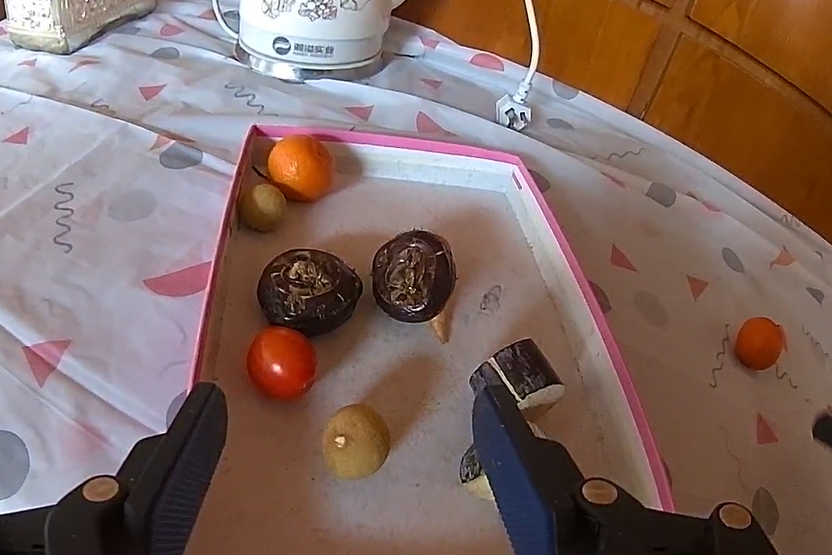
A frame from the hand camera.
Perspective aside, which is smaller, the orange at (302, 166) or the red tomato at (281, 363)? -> the red tomato
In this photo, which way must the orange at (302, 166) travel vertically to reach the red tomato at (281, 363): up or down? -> down
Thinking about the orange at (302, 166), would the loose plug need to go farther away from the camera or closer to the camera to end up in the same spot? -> closer
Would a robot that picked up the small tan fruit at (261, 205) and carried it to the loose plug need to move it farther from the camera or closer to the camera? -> farther
